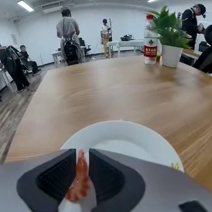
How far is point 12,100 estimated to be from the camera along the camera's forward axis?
1.73 metres

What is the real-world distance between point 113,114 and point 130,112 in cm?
4.1

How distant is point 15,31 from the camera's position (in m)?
2.67

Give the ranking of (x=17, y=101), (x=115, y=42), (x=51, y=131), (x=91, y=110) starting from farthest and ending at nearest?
1. (x=115, y=42)
2. (x=17, y=101)
3. (x=91, y=110)
4. (x=51, y=131)

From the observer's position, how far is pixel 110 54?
3698mm

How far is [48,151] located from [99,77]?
33.7 cm

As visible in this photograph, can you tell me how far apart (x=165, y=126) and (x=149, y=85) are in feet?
0.58

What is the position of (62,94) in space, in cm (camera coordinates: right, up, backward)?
(-14.7, 3.9, -30.1)

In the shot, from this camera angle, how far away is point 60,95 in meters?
0.30

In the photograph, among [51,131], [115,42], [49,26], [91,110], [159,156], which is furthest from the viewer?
[49,26]

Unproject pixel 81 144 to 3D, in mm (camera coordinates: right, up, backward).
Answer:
(-39, -65, -149)

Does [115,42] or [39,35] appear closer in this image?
[115,42]

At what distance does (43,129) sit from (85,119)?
0.10 m

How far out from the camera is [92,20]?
4113 mm

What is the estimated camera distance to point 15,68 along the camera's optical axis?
173.4 cm

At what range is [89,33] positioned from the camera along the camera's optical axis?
450.2cm

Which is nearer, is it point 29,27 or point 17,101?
point 17,101

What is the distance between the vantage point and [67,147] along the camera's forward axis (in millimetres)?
139

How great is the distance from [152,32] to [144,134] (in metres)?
0.54

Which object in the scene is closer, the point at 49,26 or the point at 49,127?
the point at 49,127

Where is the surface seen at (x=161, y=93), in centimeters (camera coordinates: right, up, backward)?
(17.8, 3.8, -29.6)

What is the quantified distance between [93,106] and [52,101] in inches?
5.45

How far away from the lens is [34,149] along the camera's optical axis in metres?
0.14
